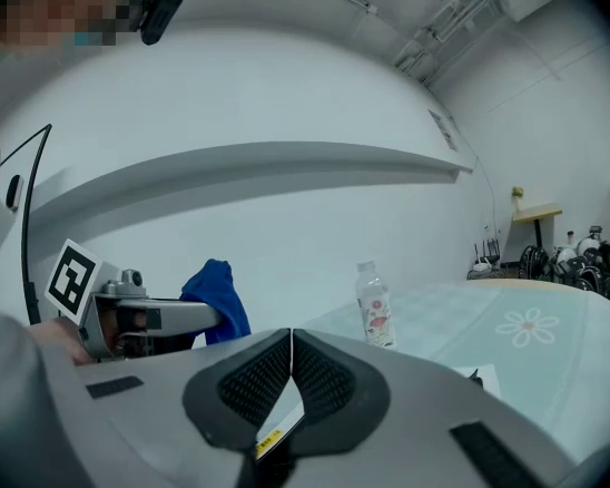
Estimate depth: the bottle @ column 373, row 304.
340 millimetres
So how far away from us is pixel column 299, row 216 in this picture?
738 millimetres
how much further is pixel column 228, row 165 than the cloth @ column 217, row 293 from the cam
456 millimetres
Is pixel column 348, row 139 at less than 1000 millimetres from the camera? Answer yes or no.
yes
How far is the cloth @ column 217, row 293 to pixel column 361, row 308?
309 millimetres
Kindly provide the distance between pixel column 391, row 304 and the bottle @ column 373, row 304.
342 millimetres
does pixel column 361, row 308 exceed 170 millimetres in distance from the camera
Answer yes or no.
yes
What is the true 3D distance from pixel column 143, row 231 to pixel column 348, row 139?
973 millimetres
